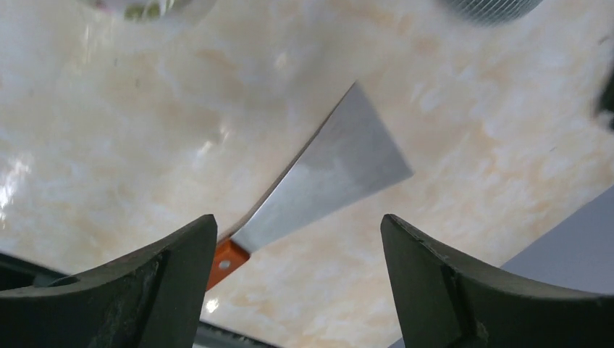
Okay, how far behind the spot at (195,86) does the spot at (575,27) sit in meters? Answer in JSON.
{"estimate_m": 0.026}
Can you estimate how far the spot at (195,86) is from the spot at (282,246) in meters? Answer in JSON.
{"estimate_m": 0.129}
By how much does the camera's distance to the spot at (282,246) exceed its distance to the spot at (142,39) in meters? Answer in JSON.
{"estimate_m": 0.088}
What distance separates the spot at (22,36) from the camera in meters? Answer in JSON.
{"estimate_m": 0.137}
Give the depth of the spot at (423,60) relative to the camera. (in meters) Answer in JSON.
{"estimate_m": 0.181}
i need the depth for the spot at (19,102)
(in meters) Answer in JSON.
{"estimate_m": 0.150}
